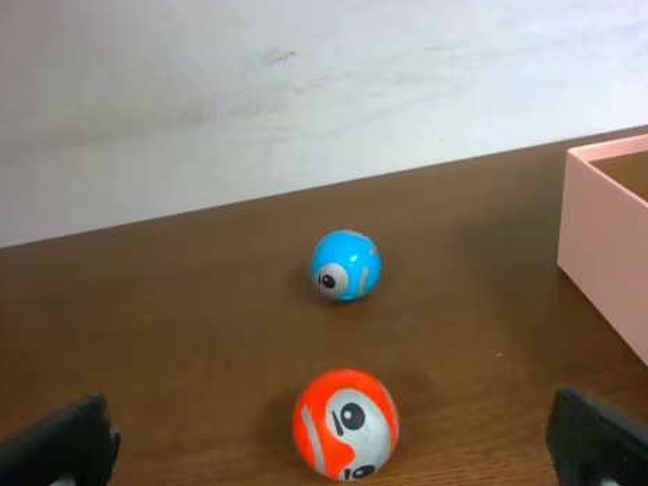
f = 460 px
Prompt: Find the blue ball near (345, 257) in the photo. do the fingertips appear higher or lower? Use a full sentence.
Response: In the photo, the fingertips appear lower than the blue ball near (345, 257).

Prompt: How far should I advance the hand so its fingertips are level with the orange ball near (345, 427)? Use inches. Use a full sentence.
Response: In the pointing direction, the distance still to close between the jaws and the orange ball near (345, 427) is 3.6 in.

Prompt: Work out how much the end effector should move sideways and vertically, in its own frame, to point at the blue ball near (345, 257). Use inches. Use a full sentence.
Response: It's 0.3 in right and 3.6 in down in the gripper's frame.

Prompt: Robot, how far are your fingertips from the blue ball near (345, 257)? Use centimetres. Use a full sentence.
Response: From the fingertips, the distance to the blue ball near (345, 257) comes to 27.2 cm.

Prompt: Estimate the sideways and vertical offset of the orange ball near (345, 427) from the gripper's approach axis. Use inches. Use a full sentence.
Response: It's 0.2 in right and 4.1 in down in the gripper's frame.

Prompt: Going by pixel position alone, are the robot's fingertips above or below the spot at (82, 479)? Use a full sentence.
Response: The robot's fingertips appear above the spot at (82, 479) in the picture.

